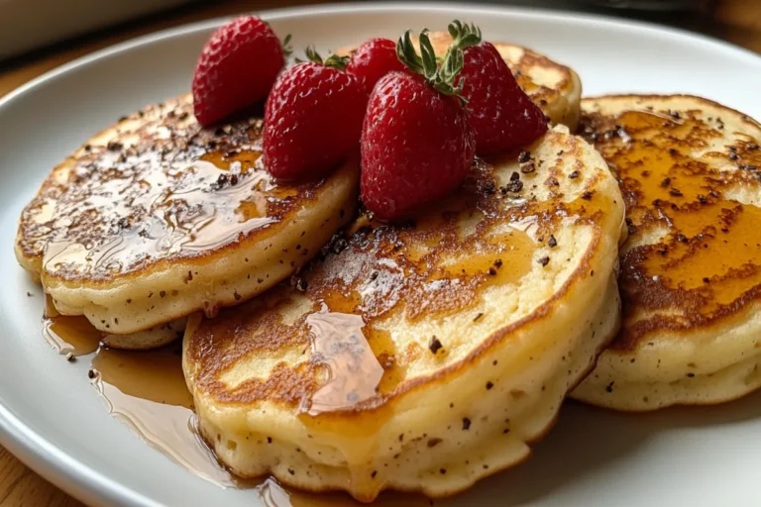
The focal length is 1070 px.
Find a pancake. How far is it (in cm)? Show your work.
Position in the image: (421, 335)
Edges: (216, 451), (620, 219)
Apparent span = sqrt((620 - 216)**2 + (451 - 219)**2) = 466 px
True span ~ 9.7 cm
Depth = focal length * true span / apparent span = 1070 * 9.7 / 466 = 22.3 cm
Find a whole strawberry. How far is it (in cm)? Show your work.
Position in the image: (414, 135)
Edges: (398, 216), (424, 32)
Apparent span = sqrt((424 - 398)**2 + (216 - 32)**2) = 186 px
True span ~ 4.2 cm
Depth = focal length * true span / apparent span = 1070 * 4.2 / 186 = 24.2 cm
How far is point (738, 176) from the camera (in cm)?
26.4
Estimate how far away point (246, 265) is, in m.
0.245
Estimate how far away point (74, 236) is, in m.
0.268
